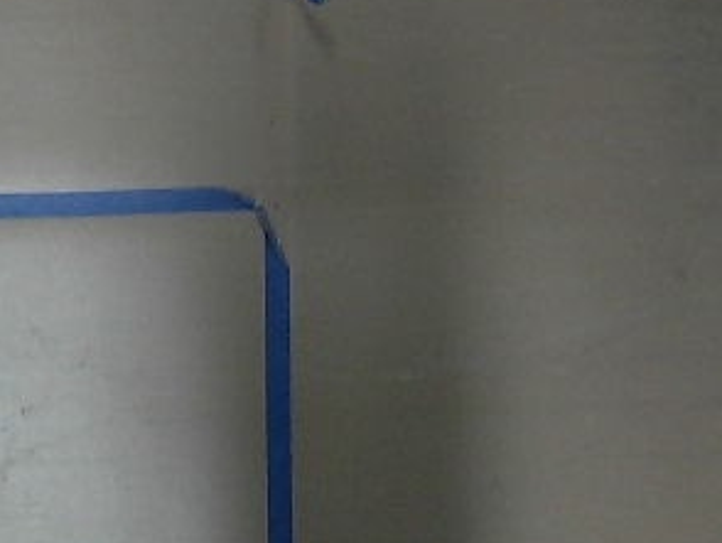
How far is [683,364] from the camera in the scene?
477mm

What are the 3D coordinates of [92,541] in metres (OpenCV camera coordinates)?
(-0.108, 0.109, 0.453)

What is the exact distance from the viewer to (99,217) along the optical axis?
0.43 m

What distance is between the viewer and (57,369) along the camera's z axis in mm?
439

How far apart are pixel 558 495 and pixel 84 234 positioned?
0.22m

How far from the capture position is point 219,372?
44.9cm

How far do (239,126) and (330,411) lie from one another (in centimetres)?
11.9

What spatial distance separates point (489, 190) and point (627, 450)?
0.12 metres

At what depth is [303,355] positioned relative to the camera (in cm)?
45.3

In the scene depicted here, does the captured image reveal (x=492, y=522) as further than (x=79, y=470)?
Yes

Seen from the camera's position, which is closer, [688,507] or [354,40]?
[354,40]

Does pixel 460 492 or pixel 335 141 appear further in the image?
pixel 460 492

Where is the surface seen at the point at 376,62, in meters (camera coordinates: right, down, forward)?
(0.006, -0.080, 0.437)

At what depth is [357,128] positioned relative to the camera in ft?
1.45

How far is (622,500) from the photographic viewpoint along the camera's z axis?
1.586 ft

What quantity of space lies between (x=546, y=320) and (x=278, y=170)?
0.402ft

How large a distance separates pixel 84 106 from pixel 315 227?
3.95 inches

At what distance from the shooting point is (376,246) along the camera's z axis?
0.45 metres

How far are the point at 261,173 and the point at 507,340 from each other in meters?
0.12

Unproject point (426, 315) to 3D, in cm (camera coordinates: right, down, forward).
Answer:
(2.5, 1.7, 45.7)

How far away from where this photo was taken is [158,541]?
45.7cm
